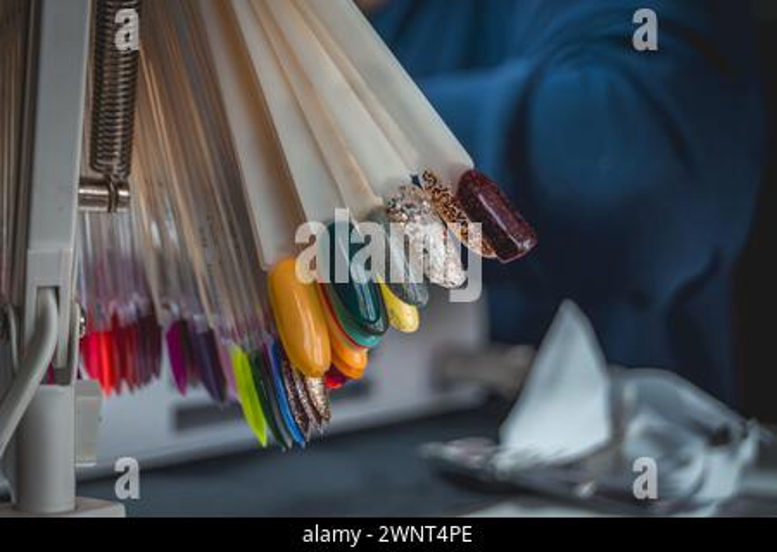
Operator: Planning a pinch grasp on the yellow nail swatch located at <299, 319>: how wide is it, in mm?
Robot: Approx. 11 millimeters
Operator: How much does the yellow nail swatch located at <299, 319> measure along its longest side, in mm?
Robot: Approx. 28 millimeters
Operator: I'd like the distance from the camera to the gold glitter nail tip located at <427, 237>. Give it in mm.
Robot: Approx. 294 millimeters
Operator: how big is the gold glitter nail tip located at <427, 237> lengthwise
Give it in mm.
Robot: Approx. 26 millimeters
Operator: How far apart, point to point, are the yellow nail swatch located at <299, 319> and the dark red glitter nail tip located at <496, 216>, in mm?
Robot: Approx. 51 millimeters
